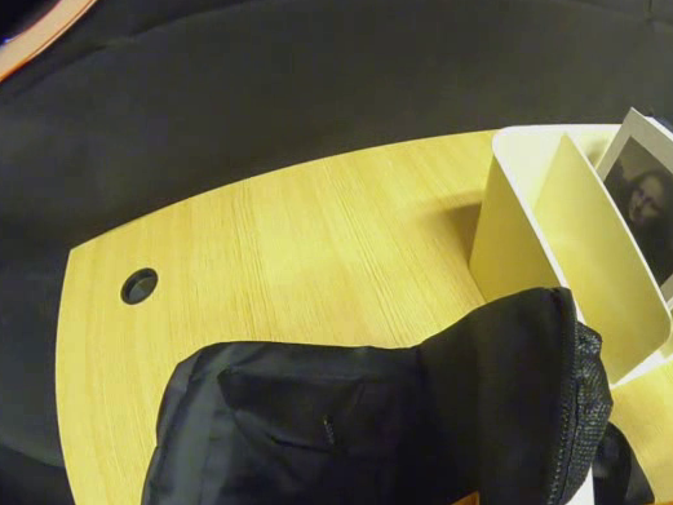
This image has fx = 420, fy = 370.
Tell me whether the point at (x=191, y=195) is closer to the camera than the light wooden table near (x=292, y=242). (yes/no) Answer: No
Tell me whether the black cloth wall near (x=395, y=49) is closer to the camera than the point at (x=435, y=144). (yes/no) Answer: Yes
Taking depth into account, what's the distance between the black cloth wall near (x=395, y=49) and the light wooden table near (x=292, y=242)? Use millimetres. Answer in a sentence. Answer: As the crow flies, the black cloth wall near (x=395, y=49) to the light wooden table near (x=292, y=242) is 311 mm.
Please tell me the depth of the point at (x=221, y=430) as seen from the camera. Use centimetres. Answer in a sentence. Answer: From where the picture was taken, the point at (x=221, y=430) is about 32.5 cm away.
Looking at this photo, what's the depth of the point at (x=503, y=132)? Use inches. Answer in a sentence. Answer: The estimated depth of the point at (x=503, y=132) from the camera is 13.8 in.
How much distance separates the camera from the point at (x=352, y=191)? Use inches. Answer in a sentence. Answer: The point at (x=352, y=191) is at a depth of 23.5 in.
